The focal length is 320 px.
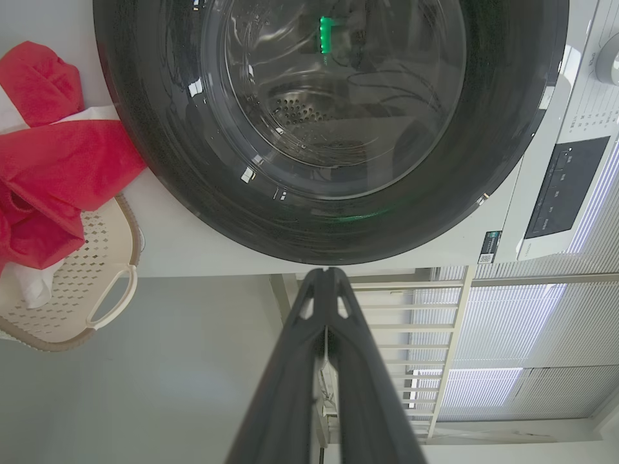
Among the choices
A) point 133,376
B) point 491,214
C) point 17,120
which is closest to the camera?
point 17,120

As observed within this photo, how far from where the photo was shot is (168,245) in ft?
1.809

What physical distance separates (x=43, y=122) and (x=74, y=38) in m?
0.112

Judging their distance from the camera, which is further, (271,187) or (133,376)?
(133,376)

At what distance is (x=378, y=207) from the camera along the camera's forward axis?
1.416 ft

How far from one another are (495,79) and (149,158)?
41.1cm

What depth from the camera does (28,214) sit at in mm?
378

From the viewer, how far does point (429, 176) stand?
1.331 ft

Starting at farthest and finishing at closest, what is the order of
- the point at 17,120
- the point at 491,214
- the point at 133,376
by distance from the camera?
the point at 133,376
the point at 491,214
the point at 17,120

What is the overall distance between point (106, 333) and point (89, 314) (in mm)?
240

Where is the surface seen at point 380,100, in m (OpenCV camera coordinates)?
(0.090, -0.164, 0.393)

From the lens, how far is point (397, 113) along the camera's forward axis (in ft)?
1.285

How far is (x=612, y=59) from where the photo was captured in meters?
0.327

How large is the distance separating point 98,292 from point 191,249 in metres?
0.149

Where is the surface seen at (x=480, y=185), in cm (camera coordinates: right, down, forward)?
(21.5, -5.8, 38.1)

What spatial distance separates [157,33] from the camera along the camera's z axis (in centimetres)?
33.3

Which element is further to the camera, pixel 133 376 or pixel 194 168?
pixel 133 376

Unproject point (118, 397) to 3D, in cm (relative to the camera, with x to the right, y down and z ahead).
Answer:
(-39.1, 34.1, 63.8)

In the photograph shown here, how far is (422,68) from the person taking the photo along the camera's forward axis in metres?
0.358

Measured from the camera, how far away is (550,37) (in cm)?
27.8

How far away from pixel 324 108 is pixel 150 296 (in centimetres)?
61.7

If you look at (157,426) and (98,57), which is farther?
(157,426)

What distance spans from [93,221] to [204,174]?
9.17 inches
